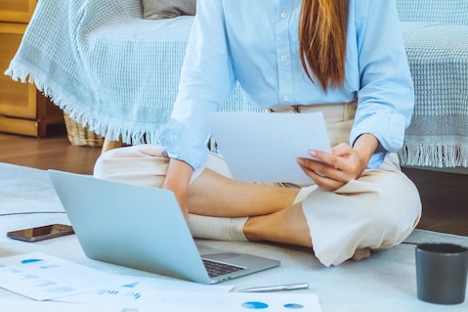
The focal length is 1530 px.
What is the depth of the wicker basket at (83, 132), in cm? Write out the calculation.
Opposite edges: (63, 116), (103, 143)
Real size parallel to the image plane: about 15.5 cm
Size in pixels = sqrt((103 - 63)^2 + (143 - 116)^2) = 48 px
Distance from the camera = focal length * real size / size in pixels = 1530 * 15.5 / 48 = 494.1 cm
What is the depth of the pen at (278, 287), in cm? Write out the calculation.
Opposite edges: (238, 291), (309, 285)
Real size parallel to the image plane: about 13.3 cm
Size in pixels = sqrt((309 - 238)^2 + (291 - 285)^2) = 71 px
Distance from the camera = focal length * real size / size in pixels = 1530 * 13.3 / 71 = 286.6 cm
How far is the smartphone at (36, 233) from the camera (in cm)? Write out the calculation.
Opposite edges: (9, 238), (72, 227)
Real size parallel to the image plane: about 13.9 cm
Size in pixels = sqrt((72 - 9)^2 + (238 - 227)^2) = 64 px
Distance from the camera = focal length * real size / size in pixels = 1530 * 13.9 / 64 = 332.3 cm
